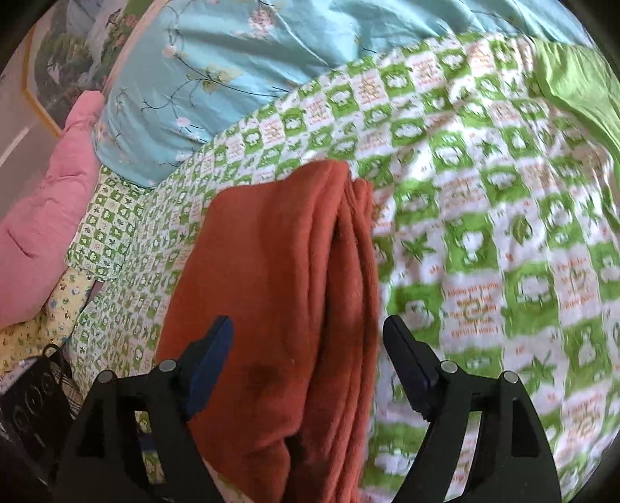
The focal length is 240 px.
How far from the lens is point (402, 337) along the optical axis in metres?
0.088

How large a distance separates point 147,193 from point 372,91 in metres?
0.709

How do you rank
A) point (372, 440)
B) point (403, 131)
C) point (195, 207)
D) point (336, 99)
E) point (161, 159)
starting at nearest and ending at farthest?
point (372, 440)
point (403, 131)
point (336, 99)
point (195, 207)
point (161, 159)

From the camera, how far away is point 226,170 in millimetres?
374

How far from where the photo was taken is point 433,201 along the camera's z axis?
166mm

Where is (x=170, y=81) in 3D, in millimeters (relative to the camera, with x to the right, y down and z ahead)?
(-256, -325, 301)

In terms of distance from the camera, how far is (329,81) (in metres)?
0.261

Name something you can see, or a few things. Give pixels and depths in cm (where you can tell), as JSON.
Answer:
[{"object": "yellow patterned cloth", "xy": [66, 301]}, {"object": "light blue flowered quilt", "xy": [240, 65], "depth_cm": 28.1}]

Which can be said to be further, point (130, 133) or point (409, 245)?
point (130, 133)

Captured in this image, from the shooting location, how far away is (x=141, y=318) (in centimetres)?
35.4

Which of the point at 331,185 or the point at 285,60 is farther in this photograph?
the point at 285,60

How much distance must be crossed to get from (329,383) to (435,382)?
0.198ft

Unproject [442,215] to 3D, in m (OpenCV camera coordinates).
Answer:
(0.101, -0.030, 0.156)

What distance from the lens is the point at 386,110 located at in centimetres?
23.6

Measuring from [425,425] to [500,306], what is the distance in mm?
82

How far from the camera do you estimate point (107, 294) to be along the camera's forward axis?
53.5cm

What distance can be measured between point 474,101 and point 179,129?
20.66 inches

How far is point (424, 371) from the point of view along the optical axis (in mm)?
68
